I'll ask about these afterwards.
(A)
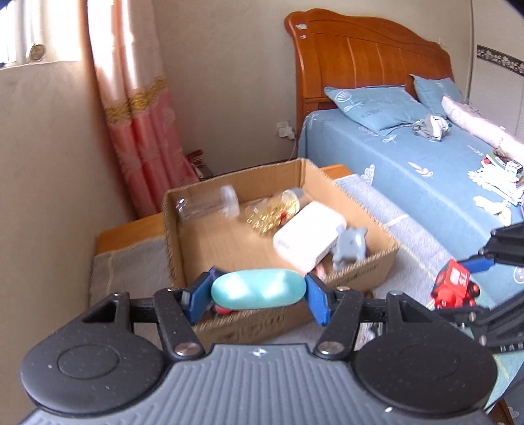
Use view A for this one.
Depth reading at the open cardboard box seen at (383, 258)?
247mm
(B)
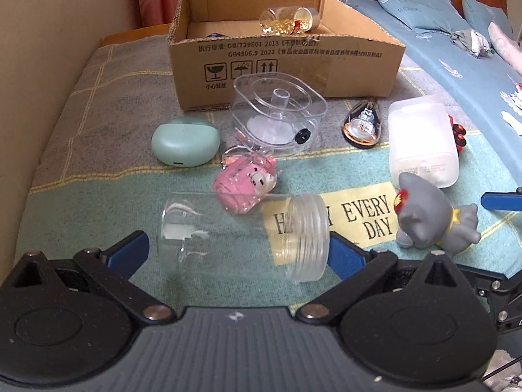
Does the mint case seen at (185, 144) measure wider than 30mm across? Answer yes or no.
Yes
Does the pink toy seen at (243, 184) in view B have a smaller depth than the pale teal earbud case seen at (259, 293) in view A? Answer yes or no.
No
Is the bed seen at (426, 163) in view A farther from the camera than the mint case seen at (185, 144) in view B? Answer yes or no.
Yes
